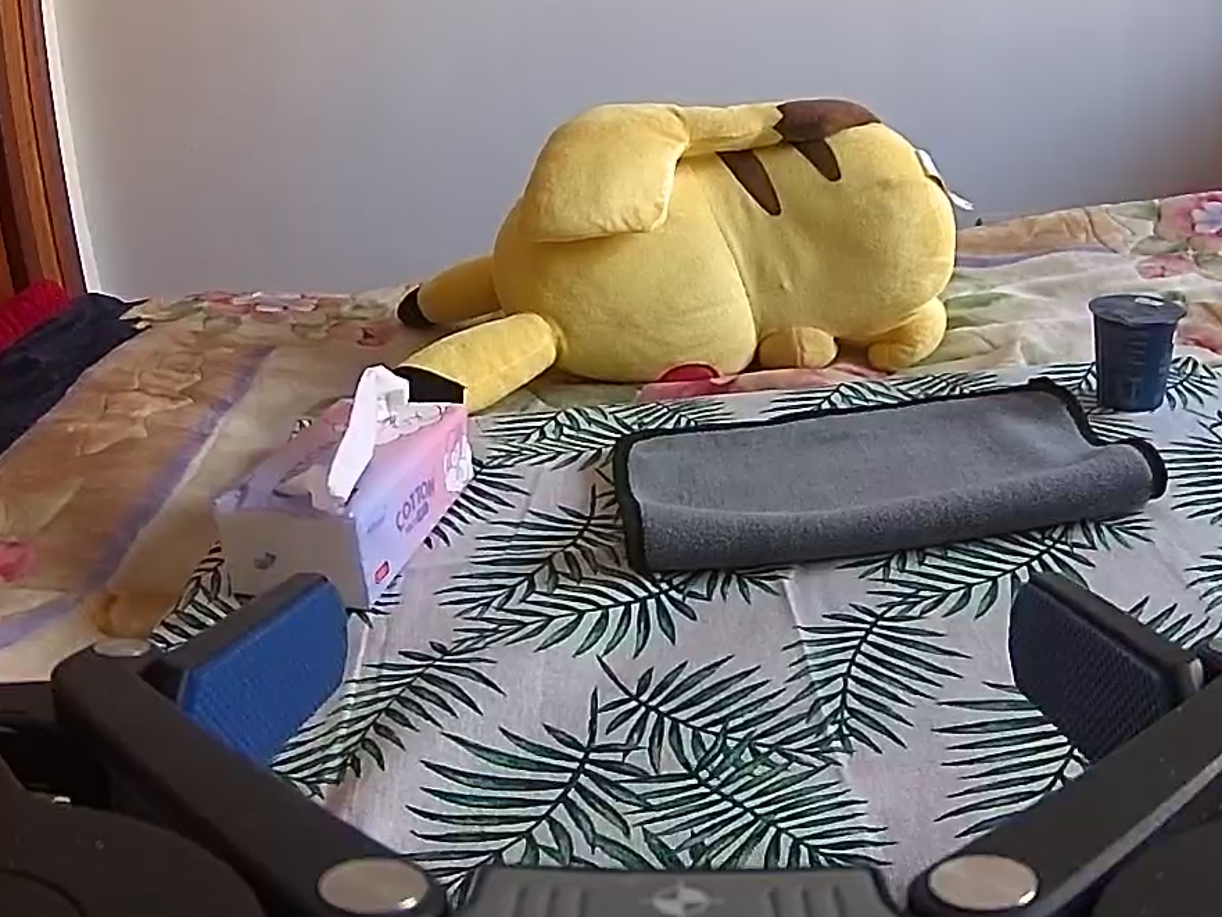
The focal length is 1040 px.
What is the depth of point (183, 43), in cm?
170.2
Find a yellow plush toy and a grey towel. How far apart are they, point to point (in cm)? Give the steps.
Yellow plush toy: pixel (663, 237), depth ~ 79.4 cm
Grey towel: pixel (995, 462), depth ~ 57.2 cm
Difference across the image ~ 24.5 cm
Depth difference = 79.4 - 57.2 = 22.2 cm
Total distance = sqrt(difference across the image**2 + depth difference**2) = sqrt(24.5**2 + 22.2**2) = 33.1 cm
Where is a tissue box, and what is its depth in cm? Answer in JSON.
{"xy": [278, 525], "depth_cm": 47.5}
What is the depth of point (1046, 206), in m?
1.849
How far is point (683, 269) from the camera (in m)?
0.796
